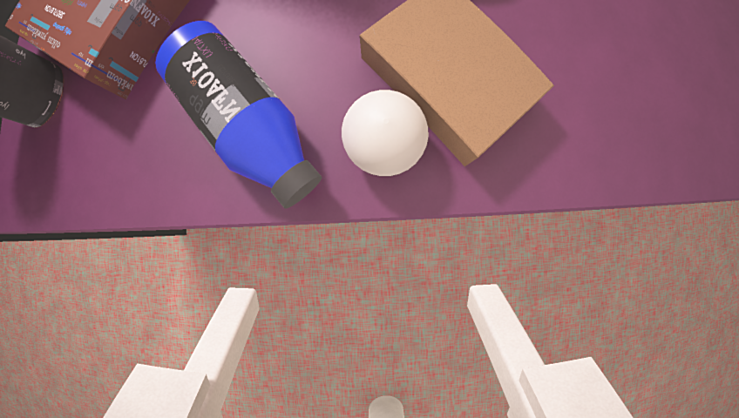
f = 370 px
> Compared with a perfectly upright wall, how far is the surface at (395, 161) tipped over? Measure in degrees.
35°
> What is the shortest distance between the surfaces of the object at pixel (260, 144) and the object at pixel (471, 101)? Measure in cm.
6.5 centimetres
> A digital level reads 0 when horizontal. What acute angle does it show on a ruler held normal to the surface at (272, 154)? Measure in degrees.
63°
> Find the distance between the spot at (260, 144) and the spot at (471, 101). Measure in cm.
12.9 centimetres
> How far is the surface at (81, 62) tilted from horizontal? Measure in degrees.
0°
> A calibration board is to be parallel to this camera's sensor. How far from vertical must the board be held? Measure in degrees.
87°
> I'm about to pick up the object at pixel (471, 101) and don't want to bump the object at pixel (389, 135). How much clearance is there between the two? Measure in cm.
0.4 centimetres
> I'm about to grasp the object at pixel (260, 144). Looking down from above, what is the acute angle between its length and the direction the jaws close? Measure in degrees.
50°
